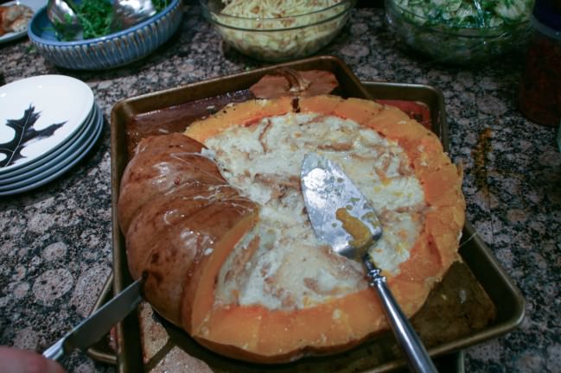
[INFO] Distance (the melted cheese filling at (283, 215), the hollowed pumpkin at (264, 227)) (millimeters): 30
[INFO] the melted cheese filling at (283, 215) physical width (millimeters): 248
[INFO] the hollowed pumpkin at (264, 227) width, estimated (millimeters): 339
